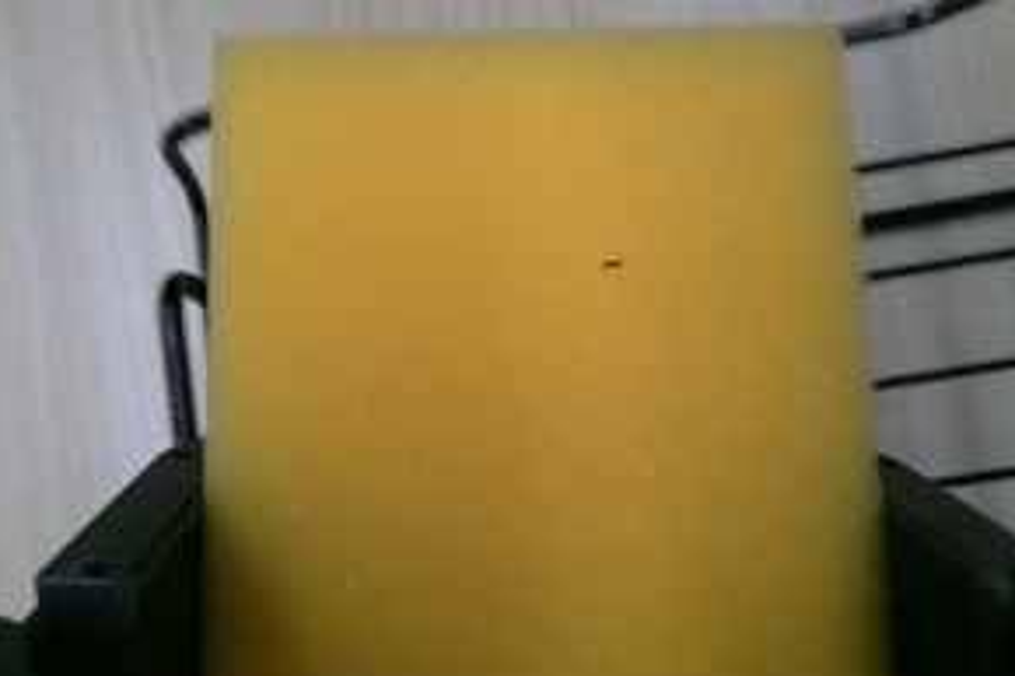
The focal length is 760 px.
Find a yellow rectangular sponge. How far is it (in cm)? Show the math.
Position in the image: (544, 572)
Edge pixels: (208, 434), (869, 434)
Size in the image = 869 - 208 = 661 px
Actual size ≈ 6.1 cm
Distance = focal length * actual size / size in the image = 760 * 6.1 / 661 = 7.0 cm
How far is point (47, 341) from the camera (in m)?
0.175
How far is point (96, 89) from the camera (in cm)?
18.0
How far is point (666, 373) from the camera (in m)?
0.069
